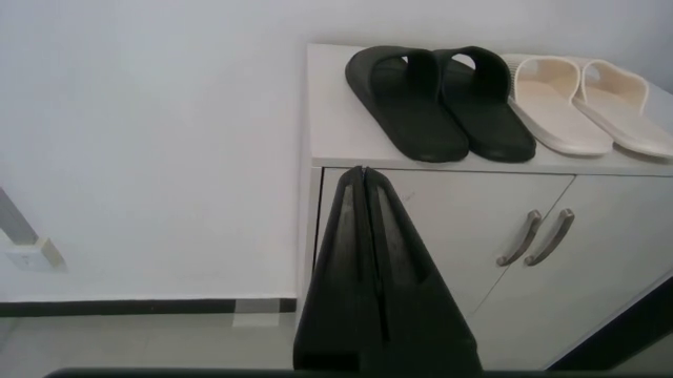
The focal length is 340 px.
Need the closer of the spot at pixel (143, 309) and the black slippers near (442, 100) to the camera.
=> the black slippers near (442, 100)
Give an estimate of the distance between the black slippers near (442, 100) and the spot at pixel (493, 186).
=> 106 mm
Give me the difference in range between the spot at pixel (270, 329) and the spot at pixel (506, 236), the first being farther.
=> 572 mm
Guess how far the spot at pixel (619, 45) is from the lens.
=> 576 mm
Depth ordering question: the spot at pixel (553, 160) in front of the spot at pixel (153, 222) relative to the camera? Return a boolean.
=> true
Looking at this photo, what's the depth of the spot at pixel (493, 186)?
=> 330 mm
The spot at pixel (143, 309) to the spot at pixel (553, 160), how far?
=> 1004 mm
